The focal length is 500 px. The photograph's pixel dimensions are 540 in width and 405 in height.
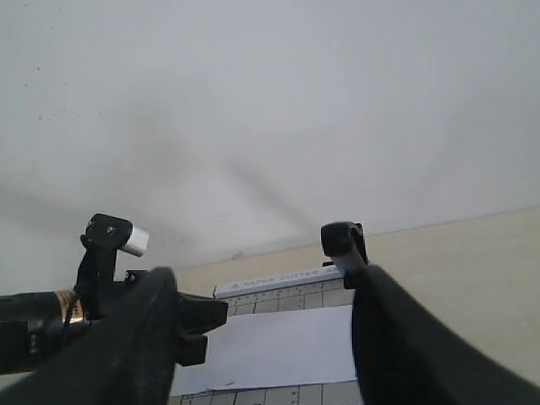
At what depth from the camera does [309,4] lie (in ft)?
1.995

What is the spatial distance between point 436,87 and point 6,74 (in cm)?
58.6

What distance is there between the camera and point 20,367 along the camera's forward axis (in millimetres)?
379

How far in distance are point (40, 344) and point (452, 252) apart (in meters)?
0.481

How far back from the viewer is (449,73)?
2.056 feet

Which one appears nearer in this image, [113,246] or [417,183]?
[113,246]

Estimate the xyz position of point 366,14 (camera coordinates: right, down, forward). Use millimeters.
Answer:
(118, -230, 606)

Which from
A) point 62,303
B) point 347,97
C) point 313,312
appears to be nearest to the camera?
point 62,303

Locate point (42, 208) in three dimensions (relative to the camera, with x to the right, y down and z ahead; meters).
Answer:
(-0.354, 0.008, 0.791)

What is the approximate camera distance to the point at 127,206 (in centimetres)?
77.2

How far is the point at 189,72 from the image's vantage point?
0.666 m

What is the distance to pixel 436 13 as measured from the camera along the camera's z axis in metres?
0.597

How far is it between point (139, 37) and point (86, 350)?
2.088 ft

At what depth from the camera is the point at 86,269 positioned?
0.428 metres

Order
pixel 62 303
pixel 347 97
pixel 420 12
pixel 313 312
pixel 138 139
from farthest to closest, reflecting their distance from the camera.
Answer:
1. pixel 138 139
2. pixel 347 97
3. pixel 420 12
4. pixel 313 312
5. pixel 62 303

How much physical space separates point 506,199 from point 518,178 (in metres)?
0.034

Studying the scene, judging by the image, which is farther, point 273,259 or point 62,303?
point 273,259

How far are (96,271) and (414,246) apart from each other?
1.391ft

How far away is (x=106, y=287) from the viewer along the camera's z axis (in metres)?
0.425

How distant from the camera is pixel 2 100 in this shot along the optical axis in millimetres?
719

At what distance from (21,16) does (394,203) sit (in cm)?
56.7

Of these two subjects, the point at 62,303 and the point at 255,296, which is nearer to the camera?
the point at 62,303

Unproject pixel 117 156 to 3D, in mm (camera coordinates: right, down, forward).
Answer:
(-224, -67, 736)
